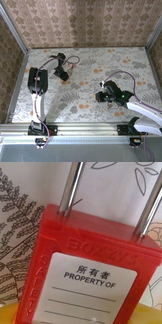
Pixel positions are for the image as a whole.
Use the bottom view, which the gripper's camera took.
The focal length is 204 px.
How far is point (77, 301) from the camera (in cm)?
7.0
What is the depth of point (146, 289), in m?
0.092
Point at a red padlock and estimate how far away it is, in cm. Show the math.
Position in the image: (89, 282)
Edge pixels: (45, 208), (144, 234)
Size in pixels = sqrt((144 - 45)^2 + (234 - 208)^2) = 102 px
Actual size: about 3.5 cm
Distance = focal length * actual size / size in pixels = 204 * 3.5 / 102 = 7.0 cm
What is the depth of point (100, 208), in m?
0.076
